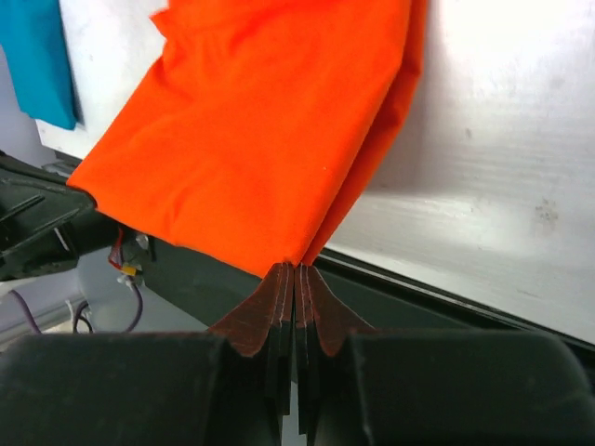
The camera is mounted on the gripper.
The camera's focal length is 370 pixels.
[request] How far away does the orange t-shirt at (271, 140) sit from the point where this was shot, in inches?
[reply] approximately 9.0 in
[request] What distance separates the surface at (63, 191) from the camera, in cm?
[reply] approximately 26.8 cm
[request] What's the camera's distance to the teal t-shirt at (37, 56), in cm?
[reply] approximately 47.0 cm
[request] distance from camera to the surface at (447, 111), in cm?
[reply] approximately 19.1 cm
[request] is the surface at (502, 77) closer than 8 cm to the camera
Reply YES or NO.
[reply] NO
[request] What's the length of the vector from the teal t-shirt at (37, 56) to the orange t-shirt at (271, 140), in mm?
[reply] approximately 433 mm
